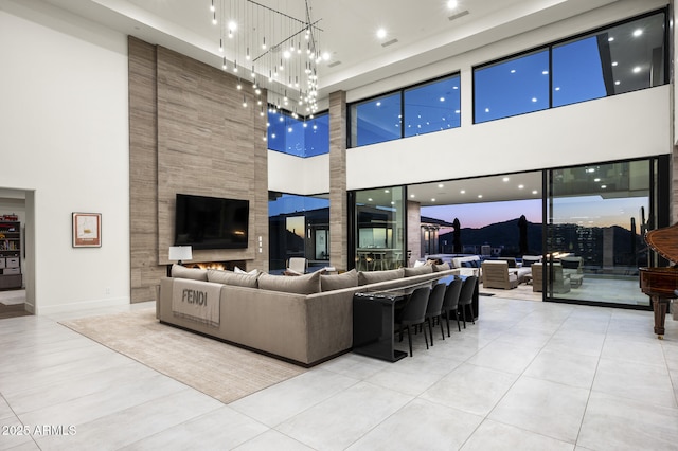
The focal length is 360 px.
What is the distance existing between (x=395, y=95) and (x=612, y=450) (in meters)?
8.93

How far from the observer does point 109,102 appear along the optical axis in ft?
24.0

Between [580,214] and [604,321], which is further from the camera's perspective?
[580,214]

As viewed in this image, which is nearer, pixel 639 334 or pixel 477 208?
pixel 639 334

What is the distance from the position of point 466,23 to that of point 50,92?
326 inches

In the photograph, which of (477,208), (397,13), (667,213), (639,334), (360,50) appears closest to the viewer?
(639,334)

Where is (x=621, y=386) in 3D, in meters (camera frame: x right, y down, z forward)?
(2.55, 1.46, 3.23)

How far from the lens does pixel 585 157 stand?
22.6ft

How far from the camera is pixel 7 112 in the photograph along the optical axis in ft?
20.1

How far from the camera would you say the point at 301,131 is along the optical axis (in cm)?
1173

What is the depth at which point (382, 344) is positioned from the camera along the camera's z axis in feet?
13.1

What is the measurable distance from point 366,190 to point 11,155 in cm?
757

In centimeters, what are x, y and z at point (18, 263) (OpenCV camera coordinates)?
(-897, 105, 1005)

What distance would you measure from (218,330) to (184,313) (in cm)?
79

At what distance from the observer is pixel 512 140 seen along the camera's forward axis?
7.66m

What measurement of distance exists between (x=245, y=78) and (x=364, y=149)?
12.4ft

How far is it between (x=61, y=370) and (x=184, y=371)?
129 cm

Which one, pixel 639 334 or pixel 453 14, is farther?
pixel 453 14

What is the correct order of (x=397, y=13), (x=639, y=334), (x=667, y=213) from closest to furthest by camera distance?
1. (x=639, y=334)
2. (x=667, y=213)
3. (x=397, y=13)

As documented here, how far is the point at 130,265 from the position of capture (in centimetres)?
758

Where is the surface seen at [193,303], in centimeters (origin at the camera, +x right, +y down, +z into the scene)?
(-202, 108, 498)

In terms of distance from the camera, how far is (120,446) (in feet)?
7.68

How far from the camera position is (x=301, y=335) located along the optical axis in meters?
3.70
